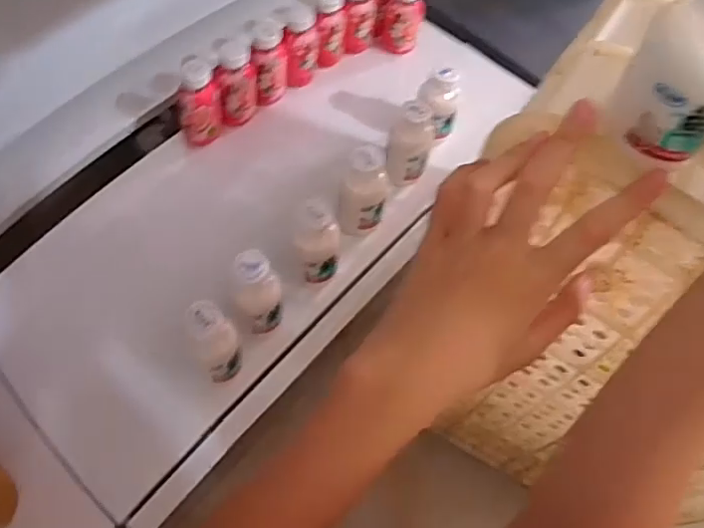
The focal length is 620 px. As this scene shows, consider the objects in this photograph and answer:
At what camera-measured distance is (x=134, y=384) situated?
673mm

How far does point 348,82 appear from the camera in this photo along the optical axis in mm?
926

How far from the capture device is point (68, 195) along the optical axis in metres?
0.781

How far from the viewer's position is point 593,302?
1.314 feet

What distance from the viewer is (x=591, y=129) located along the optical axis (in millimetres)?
295

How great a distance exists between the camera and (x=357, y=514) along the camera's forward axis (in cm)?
79.7

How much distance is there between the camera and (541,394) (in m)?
0.557
